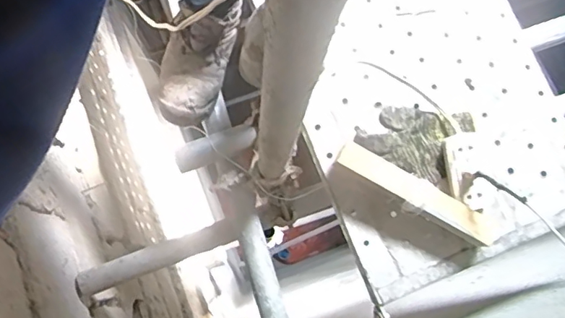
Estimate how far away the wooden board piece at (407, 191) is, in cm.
78.8
